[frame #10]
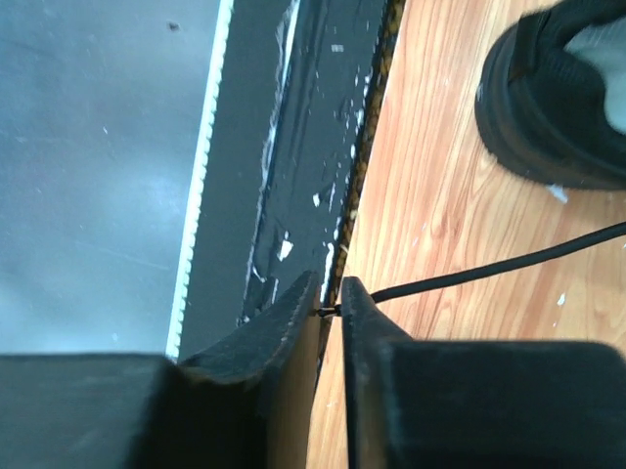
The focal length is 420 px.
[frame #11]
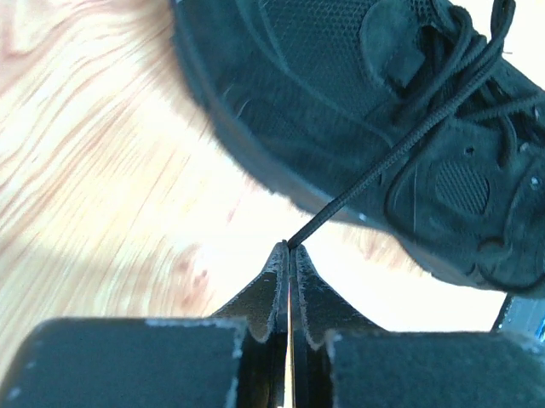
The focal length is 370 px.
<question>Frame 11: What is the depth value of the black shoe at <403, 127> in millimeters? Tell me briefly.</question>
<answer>135 mm.</answer>
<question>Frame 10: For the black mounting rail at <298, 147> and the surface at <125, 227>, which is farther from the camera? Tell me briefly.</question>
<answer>The more distant is the surface at <125, 227>.</answer>
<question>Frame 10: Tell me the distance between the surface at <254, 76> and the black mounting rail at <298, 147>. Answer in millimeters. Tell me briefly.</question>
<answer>The distance is about 62 mm.</answer>
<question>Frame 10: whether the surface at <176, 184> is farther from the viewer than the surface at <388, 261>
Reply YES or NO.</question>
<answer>YES</answer>
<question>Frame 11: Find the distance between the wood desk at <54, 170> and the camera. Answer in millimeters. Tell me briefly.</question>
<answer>About 152 mm from the camera.</answer>
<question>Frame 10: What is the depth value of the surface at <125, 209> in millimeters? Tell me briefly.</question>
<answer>Around 374 mm.</answer>
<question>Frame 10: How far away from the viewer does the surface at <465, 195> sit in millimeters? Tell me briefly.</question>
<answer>Depth: 258 mm.</answer>
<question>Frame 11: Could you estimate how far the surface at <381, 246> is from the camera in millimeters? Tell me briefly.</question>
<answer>Depth: 236 mm.</answer>
